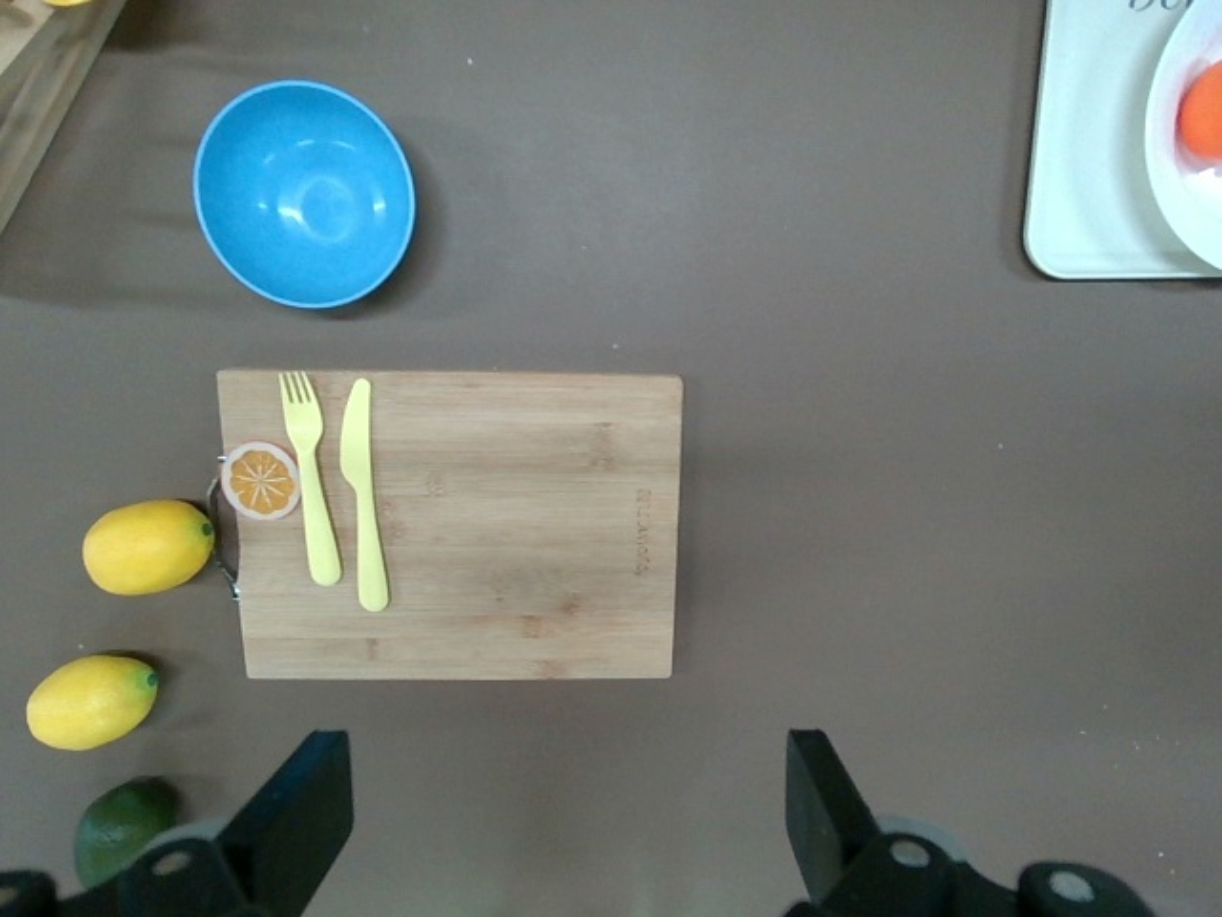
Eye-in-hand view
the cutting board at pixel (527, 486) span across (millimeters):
325
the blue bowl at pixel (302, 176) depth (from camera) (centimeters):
49
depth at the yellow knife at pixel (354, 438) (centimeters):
53
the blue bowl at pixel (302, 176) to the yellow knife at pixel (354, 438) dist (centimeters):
18
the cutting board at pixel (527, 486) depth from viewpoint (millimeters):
549
